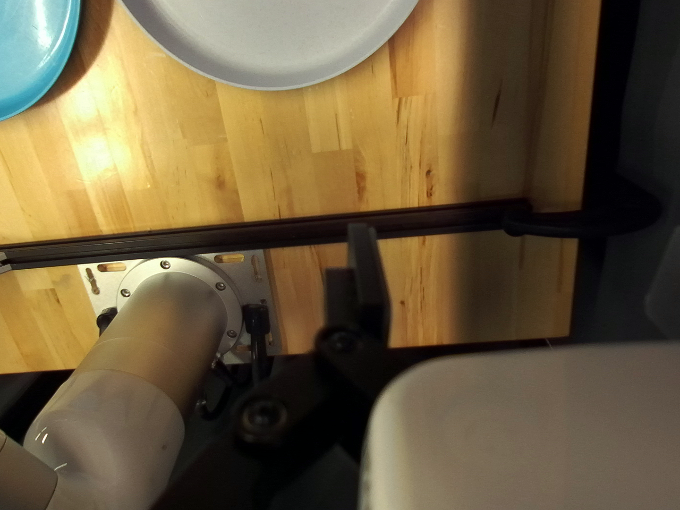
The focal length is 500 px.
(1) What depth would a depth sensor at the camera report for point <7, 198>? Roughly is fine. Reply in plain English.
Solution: The distance between the lens and point <7, 198> is 18 inches.
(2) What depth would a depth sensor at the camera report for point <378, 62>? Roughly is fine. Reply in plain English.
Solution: The distance between the lens and point <378, 62> is 16 inches.
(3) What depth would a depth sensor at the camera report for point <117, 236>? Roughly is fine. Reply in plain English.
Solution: The distance between the lens and point <117, 236> is 18 inches.
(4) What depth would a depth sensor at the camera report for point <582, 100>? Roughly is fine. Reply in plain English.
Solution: The distance between the lens and point <582, 100> is 16 inches.
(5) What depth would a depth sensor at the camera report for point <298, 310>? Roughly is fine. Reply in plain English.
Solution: The distance between the lens and point <298, 310> is 20 inches.
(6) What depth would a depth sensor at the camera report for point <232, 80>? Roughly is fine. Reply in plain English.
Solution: The distance between the lens and point <232, 80> is 15 inches.
